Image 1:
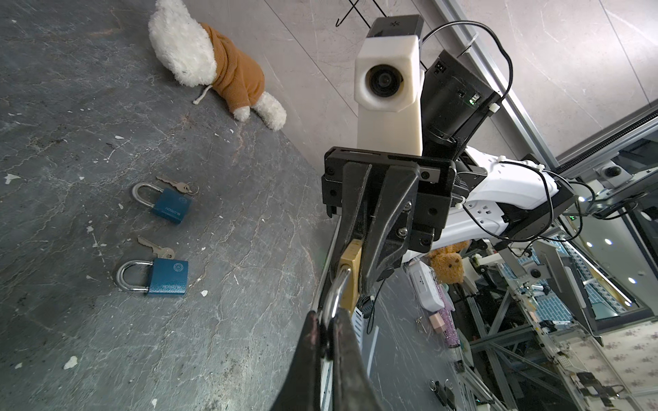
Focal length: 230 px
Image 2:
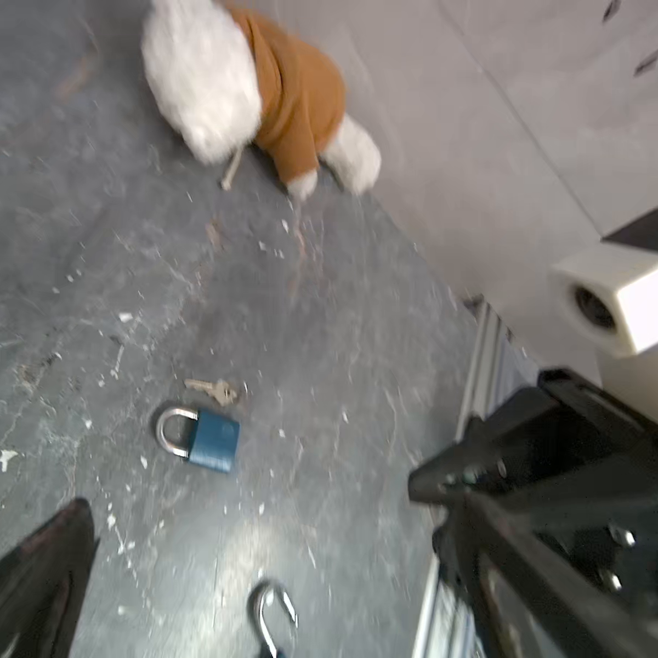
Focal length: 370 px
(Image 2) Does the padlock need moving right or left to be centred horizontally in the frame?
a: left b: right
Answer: b
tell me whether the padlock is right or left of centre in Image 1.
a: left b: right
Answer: a
